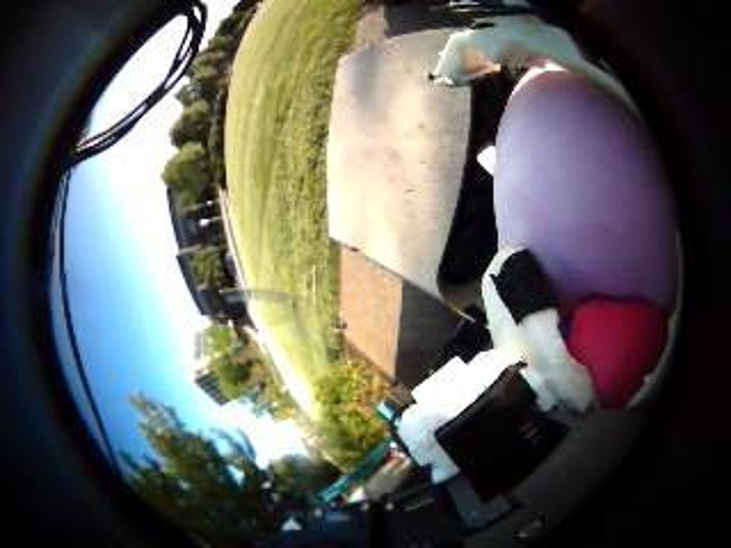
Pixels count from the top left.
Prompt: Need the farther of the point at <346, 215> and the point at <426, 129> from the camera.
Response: Looks like the point at <346, 215>.

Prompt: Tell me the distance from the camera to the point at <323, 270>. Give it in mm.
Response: It's 1858 millimetres away.

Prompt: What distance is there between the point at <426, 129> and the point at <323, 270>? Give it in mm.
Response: It comes to 1723 millimetres.

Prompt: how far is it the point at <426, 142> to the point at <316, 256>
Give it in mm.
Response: Straight line: 1739 millimetres.

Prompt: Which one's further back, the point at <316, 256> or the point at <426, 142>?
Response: The point at <316, 256> is deeper.

